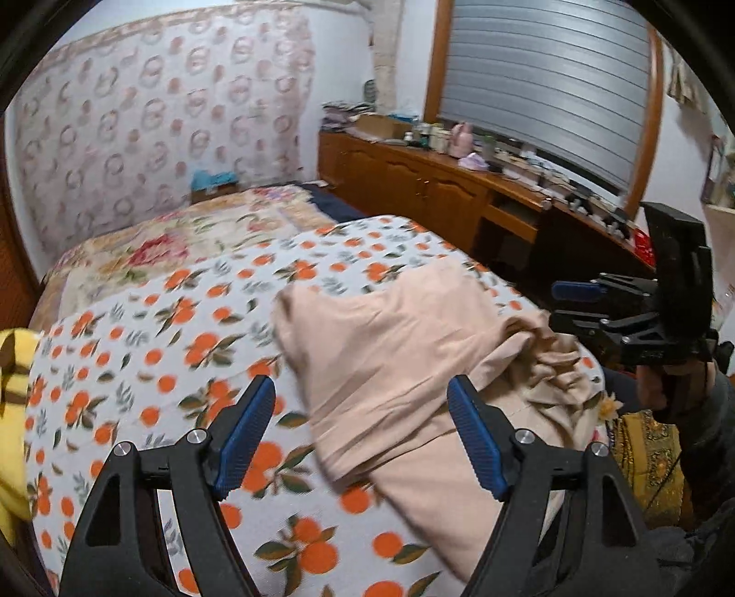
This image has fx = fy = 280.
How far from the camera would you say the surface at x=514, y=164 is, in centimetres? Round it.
I'd say 124 centimetres.
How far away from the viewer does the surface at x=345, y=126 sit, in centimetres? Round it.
Estimated at 170 centimetres.
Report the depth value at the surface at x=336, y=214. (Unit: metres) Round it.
Around 1.13 metres.
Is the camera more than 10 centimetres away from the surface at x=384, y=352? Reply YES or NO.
YES
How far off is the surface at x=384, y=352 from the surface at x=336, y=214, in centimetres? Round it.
Approximately 100 centimetres.
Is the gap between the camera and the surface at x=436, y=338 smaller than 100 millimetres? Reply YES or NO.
NO
